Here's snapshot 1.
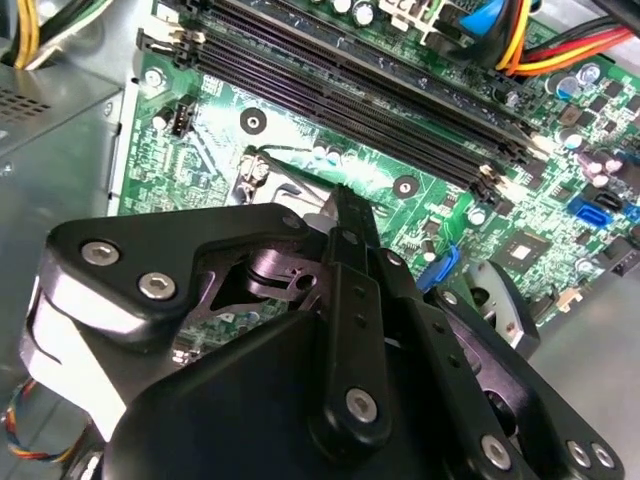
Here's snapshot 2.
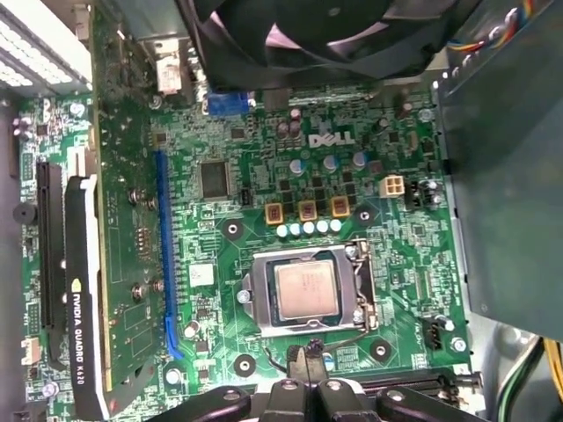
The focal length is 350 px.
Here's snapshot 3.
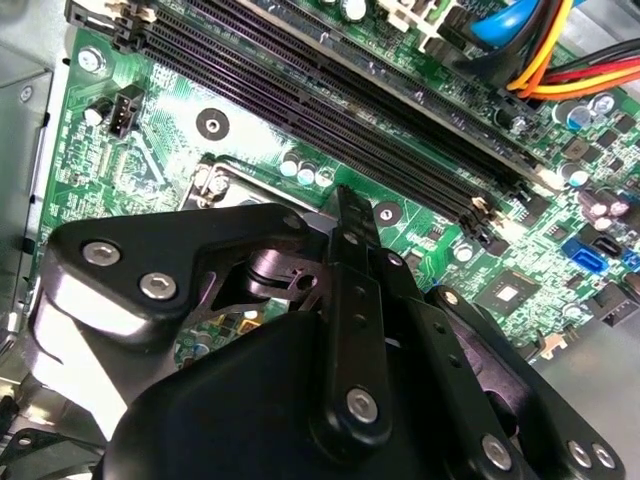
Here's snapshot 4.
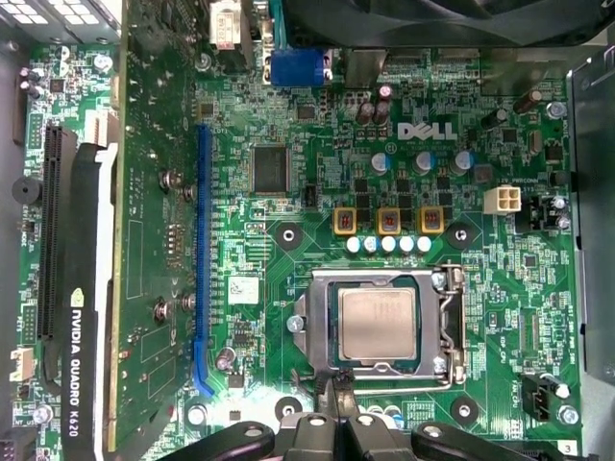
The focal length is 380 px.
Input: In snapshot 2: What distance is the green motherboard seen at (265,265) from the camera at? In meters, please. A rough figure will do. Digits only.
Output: 0.19
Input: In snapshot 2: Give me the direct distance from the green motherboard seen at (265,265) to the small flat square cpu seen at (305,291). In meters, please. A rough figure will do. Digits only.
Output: 0.03
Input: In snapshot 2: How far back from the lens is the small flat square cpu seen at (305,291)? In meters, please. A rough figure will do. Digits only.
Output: 0.19
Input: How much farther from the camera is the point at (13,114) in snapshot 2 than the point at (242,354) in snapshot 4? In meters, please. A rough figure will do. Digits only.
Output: 0.04
